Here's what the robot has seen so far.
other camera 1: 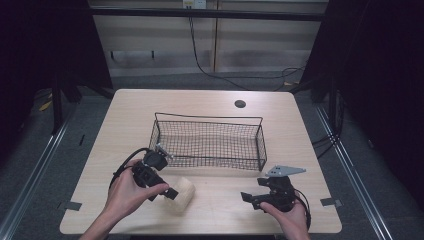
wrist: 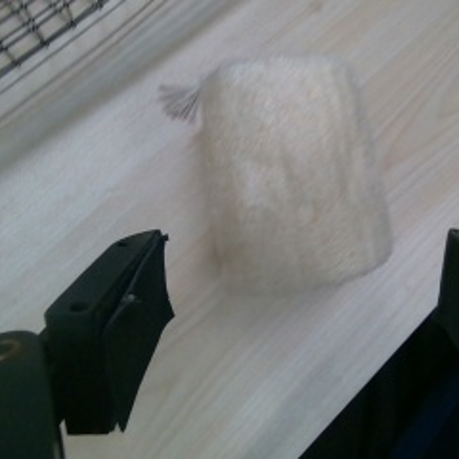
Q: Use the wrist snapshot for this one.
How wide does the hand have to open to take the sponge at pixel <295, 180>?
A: around 0.060 m
